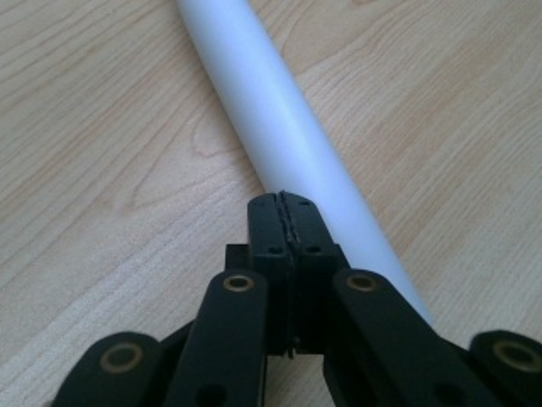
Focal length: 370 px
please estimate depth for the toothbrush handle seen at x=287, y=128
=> 0.098 m
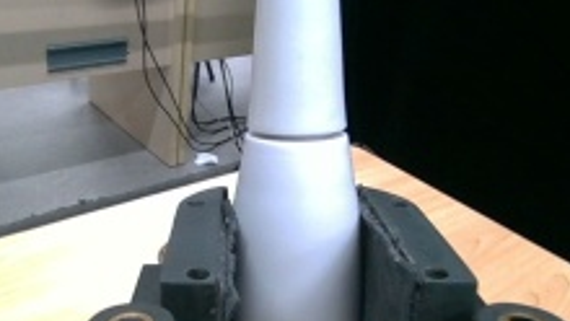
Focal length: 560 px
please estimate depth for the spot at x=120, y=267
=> 0.362 m
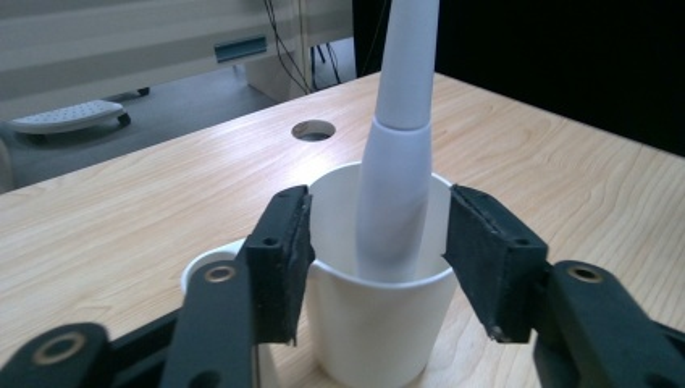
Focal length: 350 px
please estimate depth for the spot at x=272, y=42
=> 1.417 m
